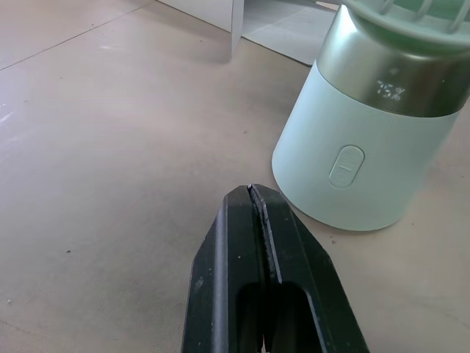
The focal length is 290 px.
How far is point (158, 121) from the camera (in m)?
0.202
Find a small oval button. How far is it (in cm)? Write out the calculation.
Location: (346, 165)
Edge pixels: (336, 187), (356, 146)
Apparent size = √((356 - 336)² + (187 - 146)²) = 46 px
Real size ≈ 2.2 cm
Depth = focal length × real size / apparent size = 290 × 2.2 / 46 = 13.9 cm
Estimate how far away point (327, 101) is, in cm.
13.0
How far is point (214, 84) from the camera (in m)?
0.248
